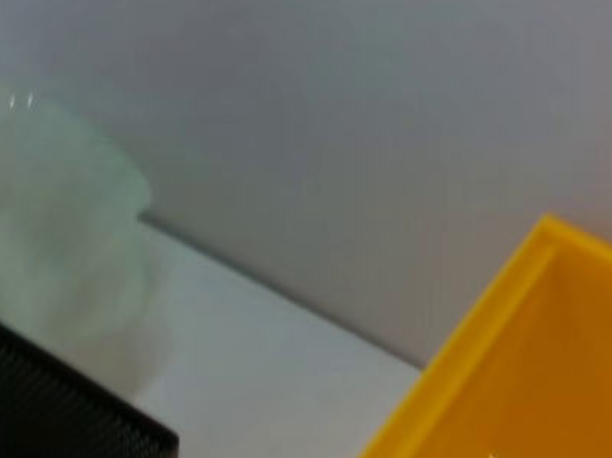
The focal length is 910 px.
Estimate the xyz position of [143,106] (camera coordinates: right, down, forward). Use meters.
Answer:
(-0.075, -0.057, 0.425)

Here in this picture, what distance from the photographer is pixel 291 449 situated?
1.243 ft

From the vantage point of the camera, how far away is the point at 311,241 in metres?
0.416

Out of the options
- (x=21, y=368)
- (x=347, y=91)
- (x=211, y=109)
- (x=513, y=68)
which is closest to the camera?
(x=21, y=368)

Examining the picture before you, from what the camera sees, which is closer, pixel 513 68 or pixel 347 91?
pixel 513 68

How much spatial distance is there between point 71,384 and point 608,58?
196 millimetres

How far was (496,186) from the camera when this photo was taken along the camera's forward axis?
348 mm

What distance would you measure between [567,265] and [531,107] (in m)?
0.057

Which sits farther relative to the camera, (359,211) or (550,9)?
(359,211)

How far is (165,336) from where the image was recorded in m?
0.412

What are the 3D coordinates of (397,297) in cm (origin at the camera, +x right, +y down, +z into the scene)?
(4.1, 3.1, 40.8)

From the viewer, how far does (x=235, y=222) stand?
1.429 ft

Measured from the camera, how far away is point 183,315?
0.424 m

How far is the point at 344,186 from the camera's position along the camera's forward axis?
1.273 feet

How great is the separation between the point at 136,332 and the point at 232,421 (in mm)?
61

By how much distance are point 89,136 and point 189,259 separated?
76 mm

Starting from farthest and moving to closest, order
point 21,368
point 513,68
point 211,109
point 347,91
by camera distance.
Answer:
point 211,109 > point 347,91 > point 513,68 > point 21,368

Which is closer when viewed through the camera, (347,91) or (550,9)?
(550,9)

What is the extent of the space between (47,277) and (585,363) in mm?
240

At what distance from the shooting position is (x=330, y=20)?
0.345 meters

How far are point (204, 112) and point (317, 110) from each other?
6.0 cm

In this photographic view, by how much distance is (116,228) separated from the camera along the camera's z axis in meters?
0.405

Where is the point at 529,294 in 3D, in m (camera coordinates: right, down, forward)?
(0.075, 0.022, 0.307)
